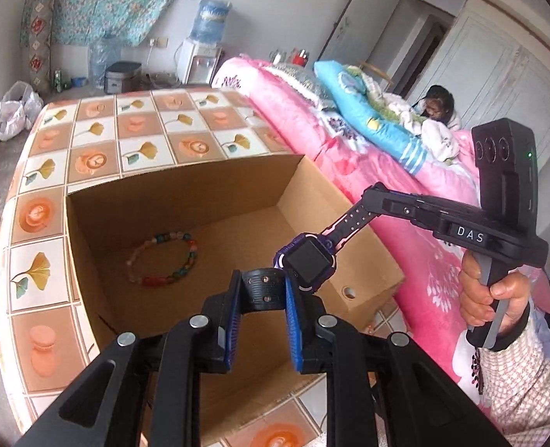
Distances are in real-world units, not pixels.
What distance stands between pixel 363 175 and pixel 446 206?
1.162 feet

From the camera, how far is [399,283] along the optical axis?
0.245m

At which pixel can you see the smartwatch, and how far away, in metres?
(307, 259), 0.163 metres

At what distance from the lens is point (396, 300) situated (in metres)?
0.413

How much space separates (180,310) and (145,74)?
2038mm

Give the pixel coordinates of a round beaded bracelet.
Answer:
(163, 259)

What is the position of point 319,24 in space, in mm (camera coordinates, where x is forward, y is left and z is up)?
(1793, -494, 2043)

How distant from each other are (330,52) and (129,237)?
281.4 cm

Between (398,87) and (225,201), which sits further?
(398,87)

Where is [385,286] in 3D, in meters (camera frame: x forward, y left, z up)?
(0.270, -0.139, -0.079)

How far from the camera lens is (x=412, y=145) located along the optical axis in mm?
653

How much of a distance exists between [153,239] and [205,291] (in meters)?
0.093

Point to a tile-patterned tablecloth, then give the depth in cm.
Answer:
(99, 135), 34.1 cm

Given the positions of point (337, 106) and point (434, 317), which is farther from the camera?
point (337, 106)

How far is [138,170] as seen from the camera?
1.089ft

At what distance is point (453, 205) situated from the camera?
17.9 cm

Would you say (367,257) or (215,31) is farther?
(215,31)

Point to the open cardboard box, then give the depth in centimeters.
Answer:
[192, 188], 25.2 centimeters

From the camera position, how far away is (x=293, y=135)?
1.897ft

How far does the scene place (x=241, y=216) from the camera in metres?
0.359

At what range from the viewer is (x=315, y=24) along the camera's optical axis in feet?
5.817
